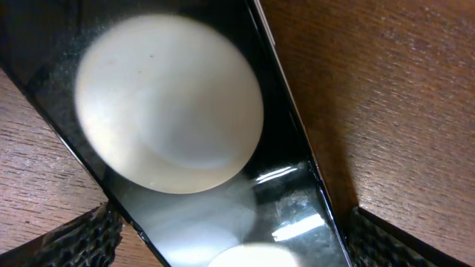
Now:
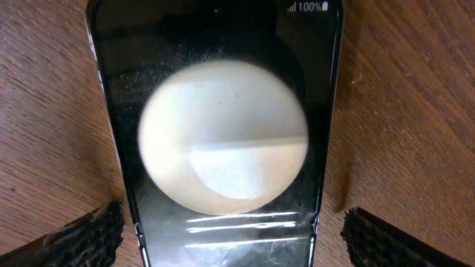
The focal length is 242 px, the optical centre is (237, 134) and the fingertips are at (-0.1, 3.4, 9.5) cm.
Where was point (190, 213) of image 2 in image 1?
[173, 197]
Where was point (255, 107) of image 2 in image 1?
[178, 59]
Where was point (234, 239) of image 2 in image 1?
[232, 213]
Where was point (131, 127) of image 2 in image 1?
[75, 130]
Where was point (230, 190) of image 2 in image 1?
[200, 159]
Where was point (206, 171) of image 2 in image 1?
[165, 148]
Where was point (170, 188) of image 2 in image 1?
[140, 177]
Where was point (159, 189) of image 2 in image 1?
[130, 181]
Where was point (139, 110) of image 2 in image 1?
[72, 110]
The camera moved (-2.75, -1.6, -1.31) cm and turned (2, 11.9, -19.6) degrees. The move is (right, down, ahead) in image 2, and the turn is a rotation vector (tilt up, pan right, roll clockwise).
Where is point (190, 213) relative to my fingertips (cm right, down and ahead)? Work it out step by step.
Match in image 1: (173, 197)
Lens distortion: small
Without the rotation = (173, 197) rotated by (-2, -11.9, 19.6) degrees = (94, 175)
Shift in x = 94 − 190 = -96 px
Pixels from centre = 94 − 237 = -143 px
Depth = (focal length × move right − pixels from centre × move ahead) ÷ shift = (242 × (-2.75) − (-143) × (-1.31)) ÷ (-96) = (-665.5 − 187.33) ÷ (-96) = -852.83 ÷ (-96) = 8.9 cm
Right of the camera = (x − centre x) × depth ÷ focal length = (190 − 237) × 8.9 ÷ 242 = -1.7 cm
Down from the camera = (y − centre y) × depth ÷ focal length = (213 − 134) × 8.9 ÷ 242 = 2.9 cm
Offset = (right, down, depth) − fingertips = (-1.7, 2.9, 8.9) − (-0.1, 3.4, 9.5) = (-1.6, -0.5, -0.6) cm
Between the fingers? yes
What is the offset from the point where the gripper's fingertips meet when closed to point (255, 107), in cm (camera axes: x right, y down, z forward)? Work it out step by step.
Match in image 1: (178, 59)
Lens distortion: small
Without the rotation = (178, 59) rotated by (-2, -11.9, 19.6) degrees = (153, 39)
Shift in x = 153 − 255 = -102 px
Pixels from centre = 153 − 237 = -84 px
Depth = (focal length × move right − pixels from centre × move ahead) ÷ shift = (242 × (-2.75) − (-84) × (-1.31)) ÷ (-102) = (-665.5 − 110.04) ÷ (-102) = -775.54 ÷ (-102) = 7.6 cm
Right of the camera = (x − centre x) × depth ÷ focal length = (255 − 237) × 7.6 ÷ 242 = 0.6 cm
Down from the camera = (y − centre y) × depth ÷ focal length = (107 − 134) × 7.6 ÷ 242 = -0.8 cm
Offset = (right, down, depth) − fingertips = (0.6, -0.8, 7.6) − (-0.1, 3.4, 9.5) = (0.7, -4.2, -1.9) cm
Between the fingers? no
